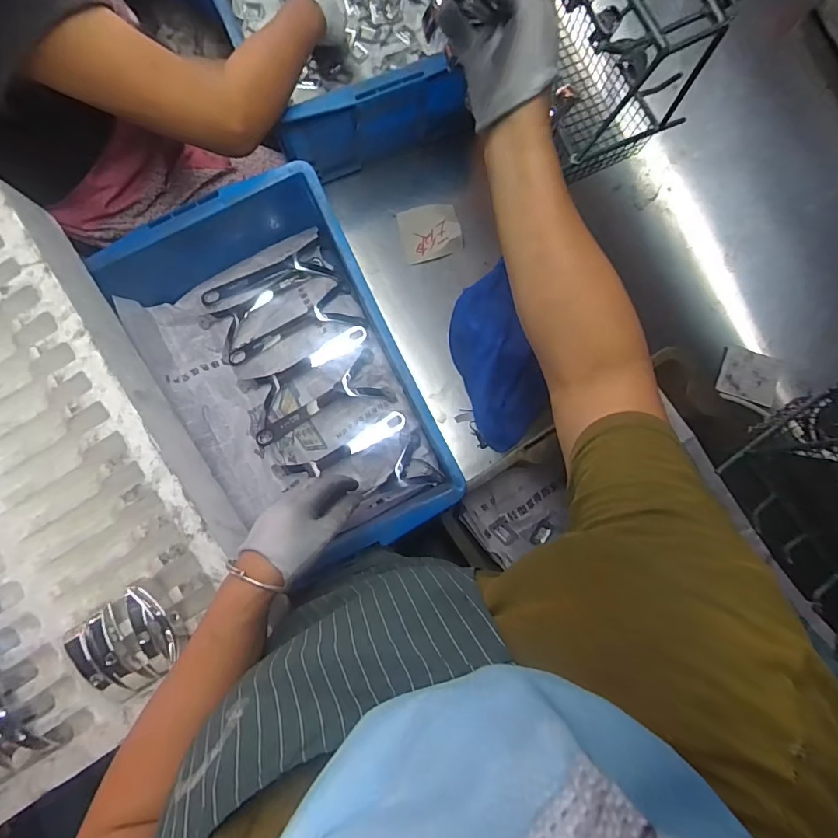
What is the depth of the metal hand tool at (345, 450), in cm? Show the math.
Edges: (282, 475), (405, 418)
Real span parallel to the image plane ~ 20.8 cm
Span in the image = sqrt((405 - 282)**2 + (475 - 418)**2) = 136 px
Focal length ~ 460 px
Distance from the camera = focal length * real span / span in the image = 460 * 20.8 / 136 = 70.4 cm
